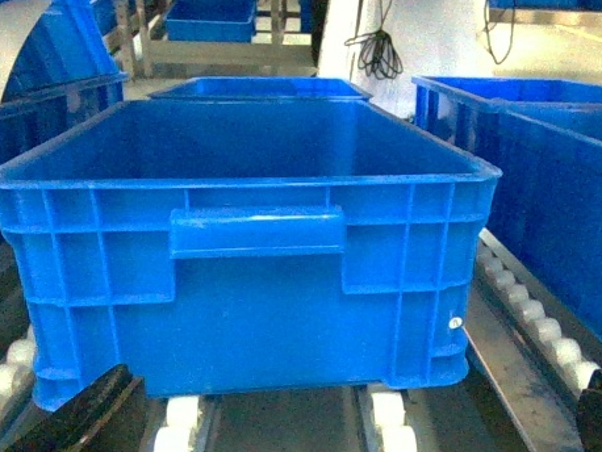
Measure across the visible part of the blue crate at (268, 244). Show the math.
Real size ≈ 28.7 cm
Endpoints: (17, 260), (479, 231)
Apparent size = √((479 - 17)² + (260 - 231)²) = 463 px
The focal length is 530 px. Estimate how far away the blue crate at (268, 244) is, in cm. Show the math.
Distance from the camera = focal length · real size / apparent size = 530 · 28.7 / 463 = 32.9 cm
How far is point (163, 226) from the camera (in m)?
0.309
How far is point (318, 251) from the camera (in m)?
0.314
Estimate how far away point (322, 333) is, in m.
0.359
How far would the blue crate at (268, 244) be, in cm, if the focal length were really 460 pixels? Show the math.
Distance from the camera = focal length · real size / apparent size = 460 · 28.7 / 463 = 28.5 cm
